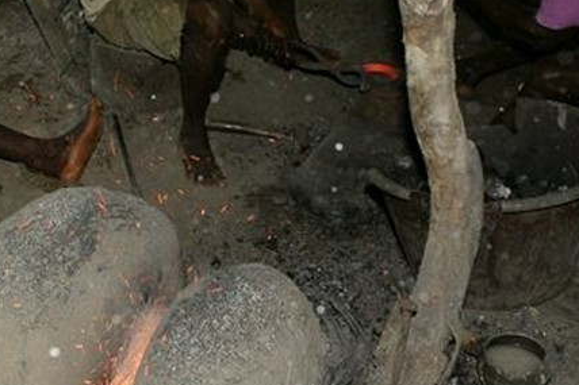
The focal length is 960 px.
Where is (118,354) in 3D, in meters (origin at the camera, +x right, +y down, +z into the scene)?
(-0.57, 0.53, 3.17)

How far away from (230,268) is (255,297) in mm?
214

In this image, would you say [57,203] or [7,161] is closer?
[57,203]

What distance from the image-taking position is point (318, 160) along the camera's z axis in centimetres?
446

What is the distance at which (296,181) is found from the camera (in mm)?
4521

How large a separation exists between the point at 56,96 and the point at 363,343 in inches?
106

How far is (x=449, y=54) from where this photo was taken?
2649 millimetres

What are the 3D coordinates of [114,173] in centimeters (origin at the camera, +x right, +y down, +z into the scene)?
(-88, -9, 478)

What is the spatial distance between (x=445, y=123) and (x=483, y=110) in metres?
1.78

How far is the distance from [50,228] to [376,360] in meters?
1.20

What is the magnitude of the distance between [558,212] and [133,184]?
2038 millimetres

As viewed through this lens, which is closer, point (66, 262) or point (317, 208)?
point (66, 262)

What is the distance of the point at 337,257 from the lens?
163 inches

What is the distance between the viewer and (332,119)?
5.11 meters

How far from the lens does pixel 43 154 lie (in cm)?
452

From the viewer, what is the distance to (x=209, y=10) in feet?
14.6

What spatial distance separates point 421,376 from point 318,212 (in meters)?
1.29

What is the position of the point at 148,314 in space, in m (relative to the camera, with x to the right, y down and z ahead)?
(-0.49, 0.42, 3.29)

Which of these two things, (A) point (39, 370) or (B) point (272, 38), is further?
(B) point (272, 38)

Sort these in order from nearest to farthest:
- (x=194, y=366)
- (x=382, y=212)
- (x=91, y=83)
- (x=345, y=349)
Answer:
(x=194, y=366) < (x=345, y=349) < (x=382, y=212) < (x=91, y=83)

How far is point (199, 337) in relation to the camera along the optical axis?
9.65 feet

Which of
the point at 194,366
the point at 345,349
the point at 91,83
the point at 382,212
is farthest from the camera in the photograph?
the point at 91,83

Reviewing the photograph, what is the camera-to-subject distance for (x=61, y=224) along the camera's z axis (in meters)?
3.21
